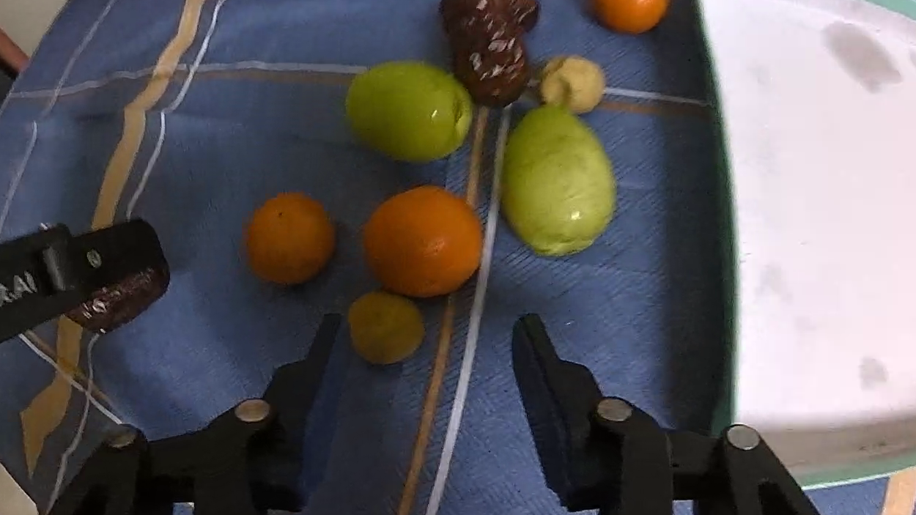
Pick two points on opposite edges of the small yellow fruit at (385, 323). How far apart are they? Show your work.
Physical size ≈ 2.5 cm
Edges: (379, 291), (394, 363)
Size in pixels = sqrt((394 - 379)^2 + (363 - 291)^2) = 74 px
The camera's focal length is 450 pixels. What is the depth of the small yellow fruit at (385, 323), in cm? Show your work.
Depth = focal length * physical size / size in pixels = 450 * 2.5 / 74 = 15.2 cm
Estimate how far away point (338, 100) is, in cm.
20.7
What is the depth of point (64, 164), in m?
0.263
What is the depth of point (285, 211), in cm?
16.2
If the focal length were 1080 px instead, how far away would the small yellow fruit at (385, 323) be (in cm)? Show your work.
Depth = focal length * physical size / size in pixels = 1080 * 2.5 / 74 = 36.5 cm
